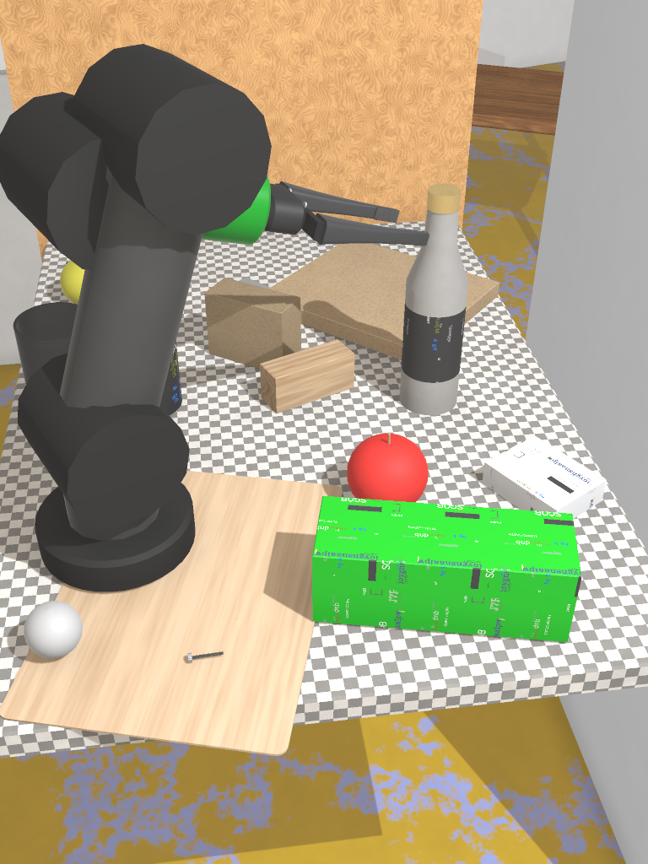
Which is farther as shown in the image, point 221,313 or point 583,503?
point 221,313

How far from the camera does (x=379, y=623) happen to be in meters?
0.77

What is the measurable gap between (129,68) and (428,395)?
457mm

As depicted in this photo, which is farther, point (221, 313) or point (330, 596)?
point (221, 313)

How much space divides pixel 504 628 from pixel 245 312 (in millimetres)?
456

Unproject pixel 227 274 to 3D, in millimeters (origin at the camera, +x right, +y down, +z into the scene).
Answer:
(-124, -202, 1255)

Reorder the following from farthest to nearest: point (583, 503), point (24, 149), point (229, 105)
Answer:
1. point (583, 503)
2. point (24, 149)
3. point (229, 105)

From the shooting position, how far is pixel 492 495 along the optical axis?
0.90 meters

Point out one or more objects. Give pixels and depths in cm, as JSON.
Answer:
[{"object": "bottle", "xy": [434, 310], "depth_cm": 93.3}]

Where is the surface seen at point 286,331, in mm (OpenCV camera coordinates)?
(-40, -107, 1039)

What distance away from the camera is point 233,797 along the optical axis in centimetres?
138.6

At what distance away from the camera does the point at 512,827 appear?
53.16 inches

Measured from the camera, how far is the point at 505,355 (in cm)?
109.9

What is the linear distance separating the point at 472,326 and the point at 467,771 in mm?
675

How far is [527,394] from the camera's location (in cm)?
103.6

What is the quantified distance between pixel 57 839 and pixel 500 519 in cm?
90.1

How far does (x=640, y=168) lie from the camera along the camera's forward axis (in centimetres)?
110.4

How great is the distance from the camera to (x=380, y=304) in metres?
1.15
